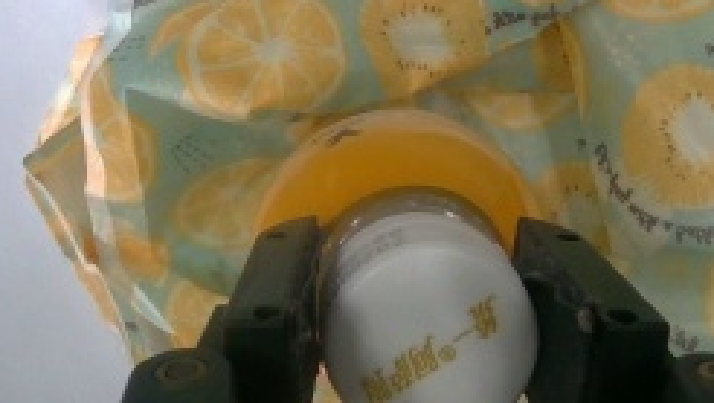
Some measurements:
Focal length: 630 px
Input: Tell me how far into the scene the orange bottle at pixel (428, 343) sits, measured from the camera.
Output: Approximately 88 millimeters.
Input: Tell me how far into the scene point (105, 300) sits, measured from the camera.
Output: Approximately 258 millimeters.
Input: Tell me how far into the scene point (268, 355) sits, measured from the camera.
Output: Approximately 77 millimeters.
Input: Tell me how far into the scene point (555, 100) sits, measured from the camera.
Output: Approximately 245 millimeters.
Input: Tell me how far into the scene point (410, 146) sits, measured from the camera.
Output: Approximately 129 millimeters.
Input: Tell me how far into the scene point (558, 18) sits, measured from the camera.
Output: Approximately 220 millimeters.
